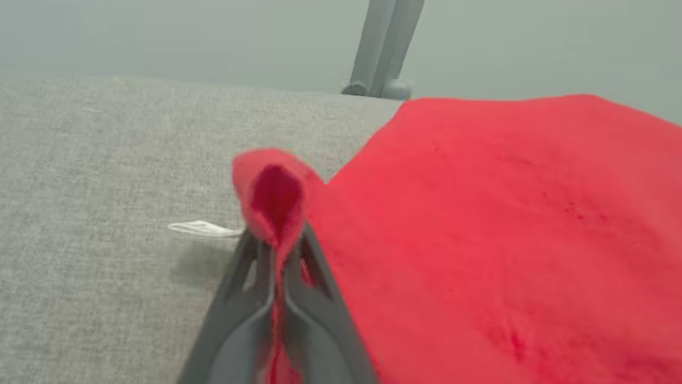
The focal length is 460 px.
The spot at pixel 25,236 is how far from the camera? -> about 14.3 centimetres
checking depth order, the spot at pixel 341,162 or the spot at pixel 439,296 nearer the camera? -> the spot at pixel 439,296
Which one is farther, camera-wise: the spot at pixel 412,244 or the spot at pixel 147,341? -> the spot at pixel 412,244
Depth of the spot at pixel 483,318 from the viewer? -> about 15.6 centimetres
